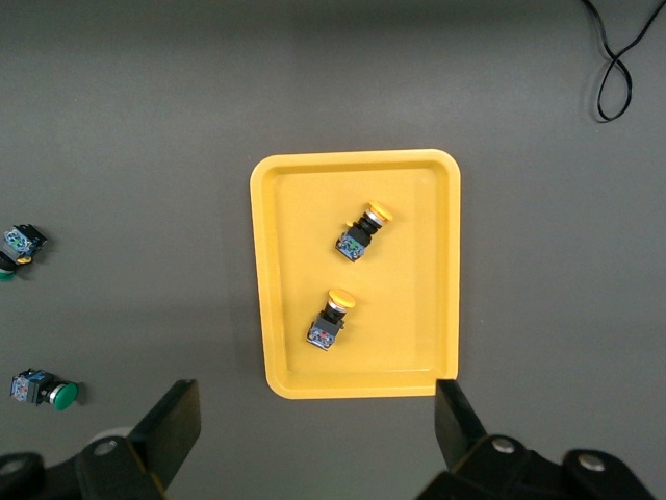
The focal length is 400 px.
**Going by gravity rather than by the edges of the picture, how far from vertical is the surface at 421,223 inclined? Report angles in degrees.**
90

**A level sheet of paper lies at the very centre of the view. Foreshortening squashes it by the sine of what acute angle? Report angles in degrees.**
79

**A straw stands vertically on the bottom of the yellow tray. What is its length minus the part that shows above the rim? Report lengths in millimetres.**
27

